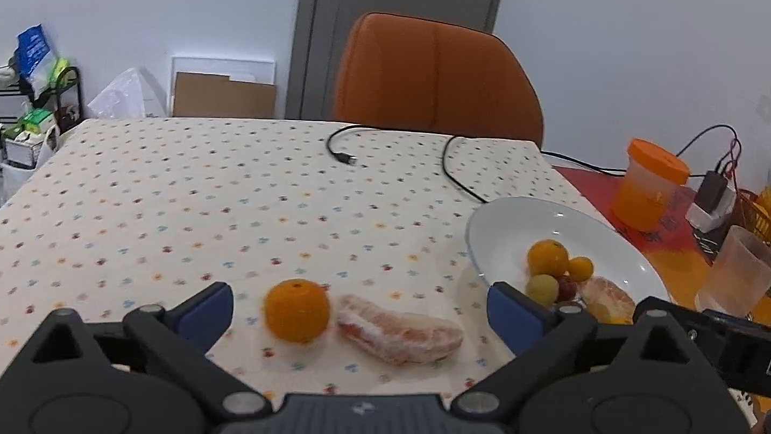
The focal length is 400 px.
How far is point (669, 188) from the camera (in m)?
0.43
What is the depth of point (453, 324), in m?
0.27
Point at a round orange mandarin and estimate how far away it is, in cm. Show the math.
Pixel: (296, 309)
Edge pixels: (262, 311), (330, 311)
Span in pixels = 330 - 262 = 68 px
Actual span ≈ 4.2 cm
Distance from the camera = focal length × actual span / span in pixels = 400 × 4.2 / 68 = 24.7 cm
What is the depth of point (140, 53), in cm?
149.2
